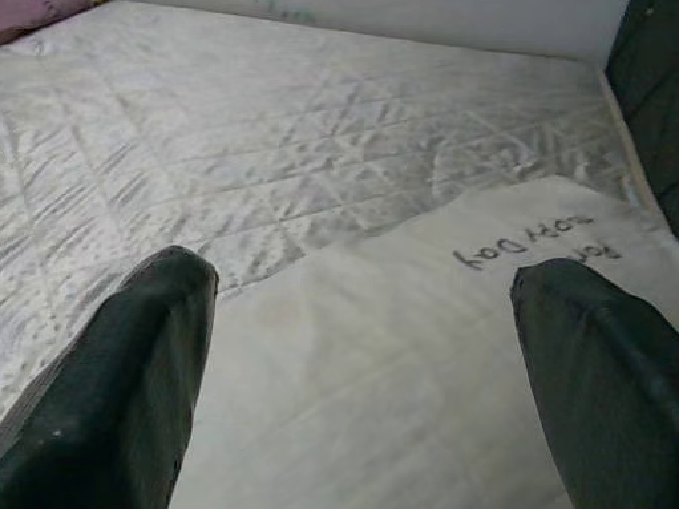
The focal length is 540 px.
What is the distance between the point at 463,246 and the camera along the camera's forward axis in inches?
17.34

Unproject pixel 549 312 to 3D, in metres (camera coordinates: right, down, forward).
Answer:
(0.035, 0.010, 0.091)

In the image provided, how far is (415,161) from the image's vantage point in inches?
34.21

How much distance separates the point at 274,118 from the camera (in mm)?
950

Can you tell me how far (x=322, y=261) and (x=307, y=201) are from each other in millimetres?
326

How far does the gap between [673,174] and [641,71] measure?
31.0cm

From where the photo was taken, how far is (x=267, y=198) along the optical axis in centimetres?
76.2

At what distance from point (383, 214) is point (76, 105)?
1.976 feet

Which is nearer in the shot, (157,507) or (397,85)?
(157,507)

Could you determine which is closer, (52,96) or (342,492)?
(342,492)

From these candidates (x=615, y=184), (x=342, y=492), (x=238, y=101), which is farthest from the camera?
(x=238, y=101)

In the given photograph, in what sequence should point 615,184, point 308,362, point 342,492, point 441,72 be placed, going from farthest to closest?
point 441,72 → point 615,184 → point 308,362 → point 342,492

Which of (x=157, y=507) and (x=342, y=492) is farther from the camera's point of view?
(x=342, y=492)

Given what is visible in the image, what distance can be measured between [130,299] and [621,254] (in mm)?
452

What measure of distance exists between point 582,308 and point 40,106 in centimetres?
106.0

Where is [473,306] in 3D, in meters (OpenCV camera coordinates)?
(0.094, 0.036, 0.382)

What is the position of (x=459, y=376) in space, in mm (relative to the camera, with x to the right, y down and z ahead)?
(74, 76, 337)

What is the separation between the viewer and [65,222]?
0.689 m

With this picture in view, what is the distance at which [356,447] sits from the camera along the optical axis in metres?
0.299

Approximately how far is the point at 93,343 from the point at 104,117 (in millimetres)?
962

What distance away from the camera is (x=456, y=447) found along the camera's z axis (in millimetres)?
307

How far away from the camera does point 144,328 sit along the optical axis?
6.9 cm

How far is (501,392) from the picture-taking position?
13.18 inches
